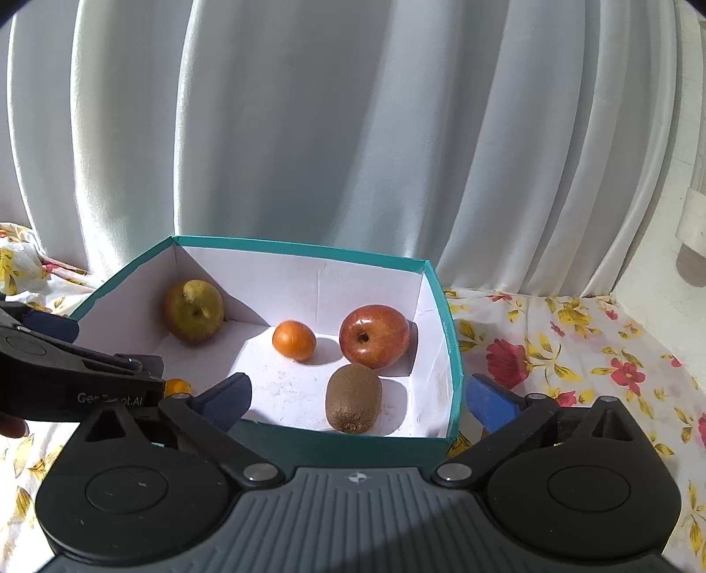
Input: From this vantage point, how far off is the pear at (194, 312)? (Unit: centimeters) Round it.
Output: 31 cm
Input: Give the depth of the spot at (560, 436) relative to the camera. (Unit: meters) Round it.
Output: 0.07 m
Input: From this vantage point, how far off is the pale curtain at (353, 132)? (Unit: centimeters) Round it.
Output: 33 cm
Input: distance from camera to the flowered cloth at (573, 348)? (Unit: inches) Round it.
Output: 15 in
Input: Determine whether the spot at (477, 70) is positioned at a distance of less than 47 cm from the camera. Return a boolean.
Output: True
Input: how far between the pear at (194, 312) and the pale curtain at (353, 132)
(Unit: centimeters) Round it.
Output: 26 cm
